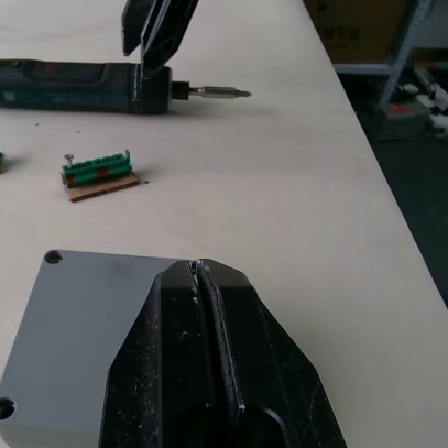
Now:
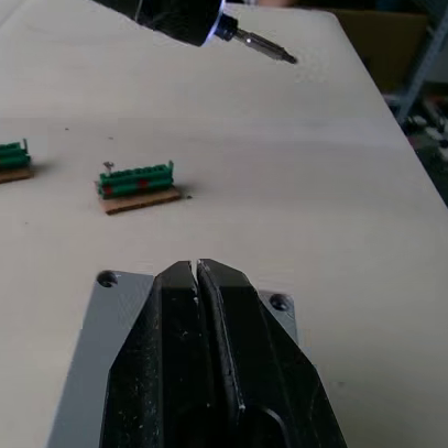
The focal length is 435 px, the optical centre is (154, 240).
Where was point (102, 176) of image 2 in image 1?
[65, 168]
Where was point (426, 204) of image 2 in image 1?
[368, 175]
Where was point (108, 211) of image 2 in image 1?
[72, 199]
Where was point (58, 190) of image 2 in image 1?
[28, 183]
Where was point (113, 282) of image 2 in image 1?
[60, 258]
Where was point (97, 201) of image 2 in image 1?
[62, 190]
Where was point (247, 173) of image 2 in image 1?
[201, 156]
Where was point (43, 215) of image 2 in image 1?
[14, 206]
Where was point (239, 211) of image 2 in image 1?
[192, 192]
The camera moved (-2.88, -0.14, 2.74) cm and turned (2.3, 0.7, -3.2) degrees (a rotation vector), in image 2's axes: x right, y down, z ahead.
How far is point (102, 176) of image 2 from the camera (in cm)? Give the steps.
Match in image 1: (65, 168)
Lens distortion: small
With the camera's turn undone = (65, 168) rotated by (-2.3, -0.7, 3.2) degrees = (64, 181)
Shift in x = 64 − 102 = -38 px
Pixels from centre = 64 − 154 = -90 px
Depth = (focal length × move right − pixels from centre × move ahead) ÷ shift = (435 × (-2.88) − (-90) × 2.74) ÷ (-38) = (-1252.8 − (-246.6)) ÷ (-38) = -1006.2 ÷ (-38) = 26.5 cm
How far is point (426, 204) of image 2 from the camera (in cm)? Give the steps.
Match in image 1: (368, 175)
Lens distortion: small
With the camera's turn undone = (368, 175) rotated by (-2.3, -0.7, 3.2) degrees = (363, 205)
Shift in x = 363 − 426 = -63 px
Pixels from centre = 363 − 154 = 209 px
Depth = (focal length × move right − pixels from centre × move ahead) ÷ shift = (435 × (-2.88) − 209 × 2.74) ÷ (-63) = (-1252.8 − 572.66) ÷ (-63) = -1825.46 ÷ (-63) = 29.0 cm
